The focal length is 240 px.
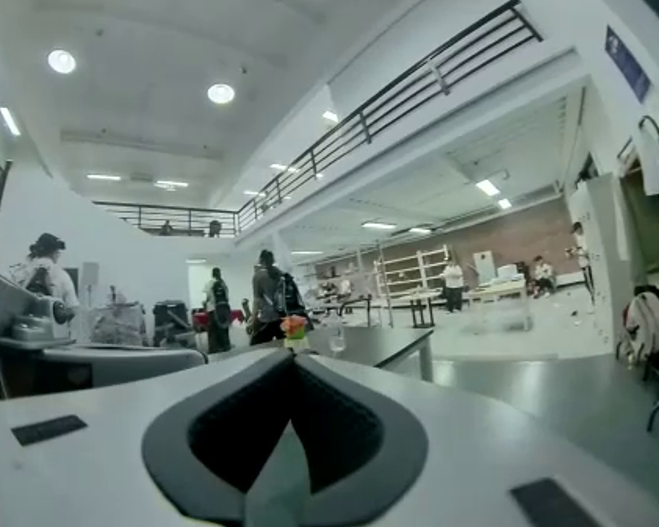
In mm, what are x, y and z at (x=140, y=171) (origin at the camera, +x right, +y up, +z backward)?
(-6165, 2943, -5931)

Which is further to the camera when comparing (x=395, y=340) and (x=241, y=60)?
(x=241, y=60)

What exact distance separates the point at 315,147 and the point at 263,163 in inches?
138.31

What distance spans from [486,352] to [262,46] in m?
6.53

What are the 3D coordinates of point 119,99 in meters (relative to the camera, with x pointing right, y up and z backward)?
(-4.708, 3.690, -3.361)

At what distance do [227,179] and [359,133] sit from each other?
5286 millimetres

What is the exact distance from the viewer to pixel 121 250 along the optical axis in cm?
328.3

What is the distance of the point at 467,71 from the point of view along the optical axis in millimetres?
2079

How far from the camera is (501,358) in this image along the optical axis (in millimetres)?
2685

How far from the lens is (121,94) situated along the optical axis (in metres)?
3.27

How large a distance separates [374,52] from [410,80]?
3.408 feet

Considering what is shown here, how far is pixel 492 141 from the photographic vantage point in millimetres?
2822

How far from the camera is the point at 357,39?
113.97 inches

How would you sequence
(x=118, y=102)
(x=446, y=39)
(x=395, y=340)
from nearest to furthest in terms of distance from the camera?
1. (x=395, y=340)
2. (x=446, y=39)
3. (x=118, y=102)

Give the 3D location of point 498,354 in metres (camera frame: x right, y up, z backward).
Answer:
(2.278, -1.245, -2.856)

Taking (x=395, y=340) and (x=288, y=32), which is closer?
(x=395, y=340)

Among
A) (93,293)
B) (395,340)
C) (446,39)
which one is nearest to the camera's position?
(395,340)

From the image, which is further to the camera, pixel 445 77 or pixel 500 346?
pixel 500 346

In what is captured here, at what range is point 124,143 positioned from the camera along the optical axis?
458.1 cm

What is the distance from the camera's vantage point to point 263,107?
4878 mm

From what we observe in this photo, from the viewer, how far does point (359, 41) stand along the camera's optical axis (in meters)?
2.88

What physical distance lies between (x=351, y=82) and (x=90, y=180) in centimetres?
862.9

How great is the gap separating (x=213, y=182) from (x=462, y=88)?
26.800 ft
